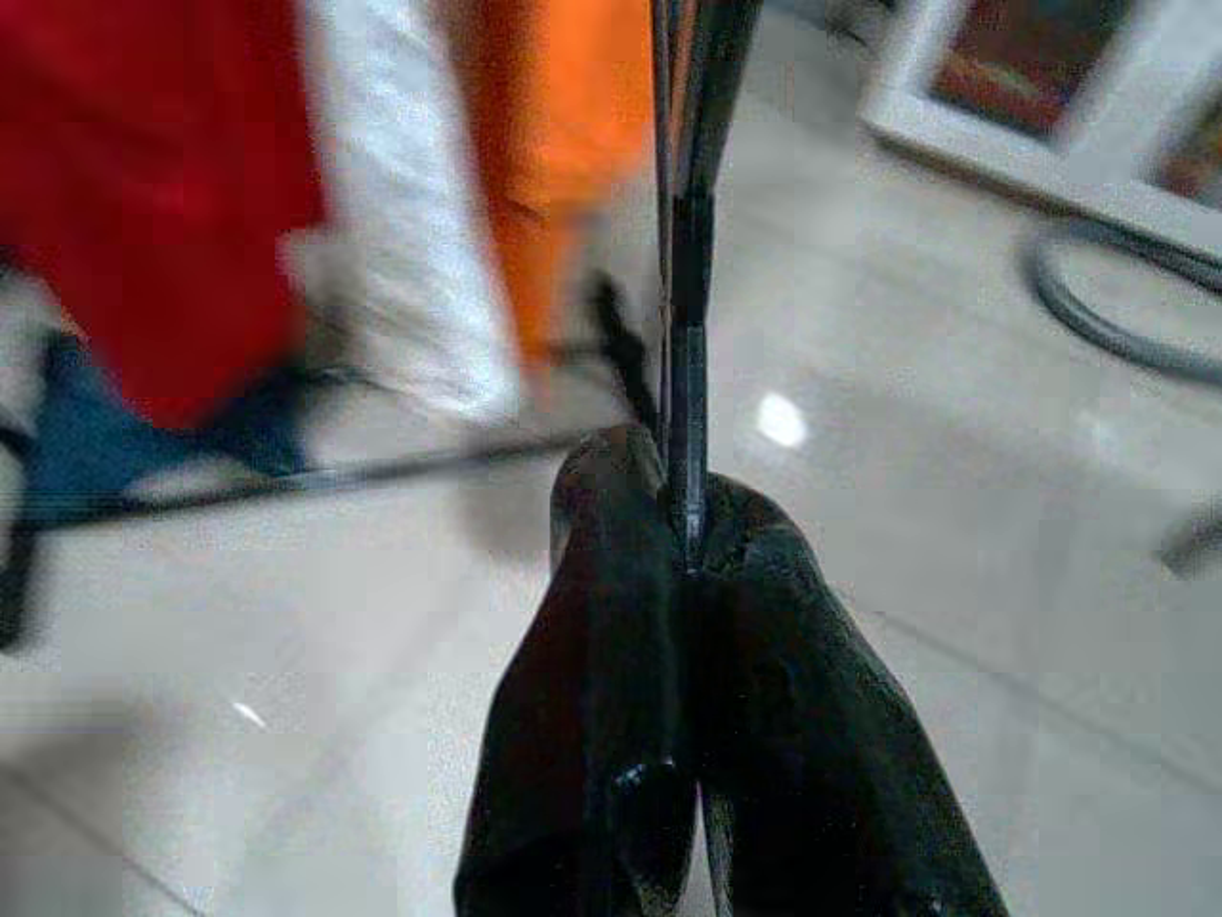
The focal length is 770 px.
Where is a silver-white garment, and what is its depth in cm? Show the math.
Location: (417, 281)
Edge pixels: (338, 223), (476, 194)
Span in the image = √((476 − 338)² + (223 − 194)²) = 141 px
Real span ≈ 7.1 cm
Depth = focal length × real span ÷ span in the image = 770 × 7.1 ÷ 141 = 38.8 cm
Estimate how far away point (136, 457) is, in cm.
80.4
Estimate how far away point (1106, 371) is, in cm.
103.7
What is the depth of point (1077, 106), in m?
1.084
